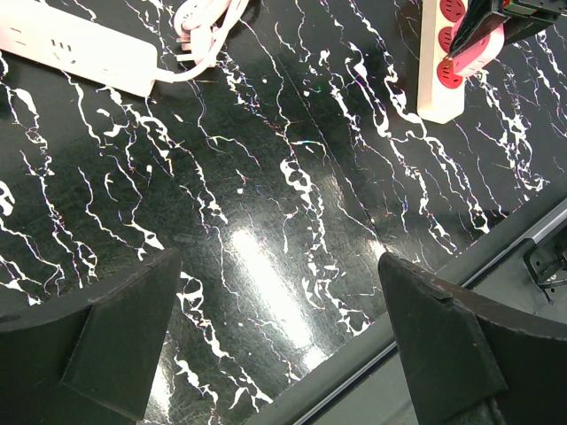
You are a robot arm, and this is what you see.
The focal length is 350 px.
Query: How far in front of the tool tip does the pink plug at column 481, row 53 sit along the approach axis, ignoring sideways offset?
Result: Still 270 mm.
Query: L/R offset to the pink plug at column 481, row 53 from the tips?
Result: It comes to 200 mm to the right.
